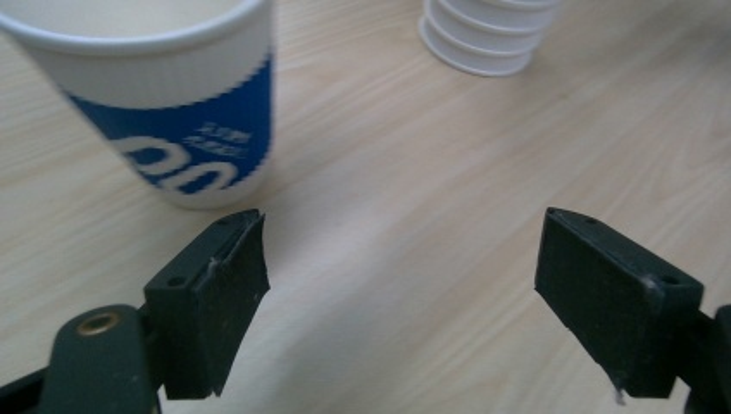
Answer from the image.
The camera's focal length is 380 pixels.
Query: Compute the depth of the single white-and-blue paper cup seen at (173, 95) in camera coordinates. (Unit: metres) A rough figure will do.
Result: 0.10 metres
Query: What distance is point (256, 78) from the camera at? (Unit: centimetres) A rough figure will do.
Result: 12 centimetres
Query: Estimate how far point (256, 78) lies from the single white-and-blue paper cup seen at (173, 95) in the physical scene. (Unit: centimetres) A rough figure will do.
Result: 3 centimetres
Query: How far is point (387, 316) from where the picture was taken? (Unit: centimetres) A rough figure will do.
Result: 15 centimetres
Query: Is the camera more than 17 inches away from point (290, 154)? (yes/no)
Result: No
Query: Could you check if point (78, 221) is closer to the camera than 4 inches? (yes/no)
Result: No
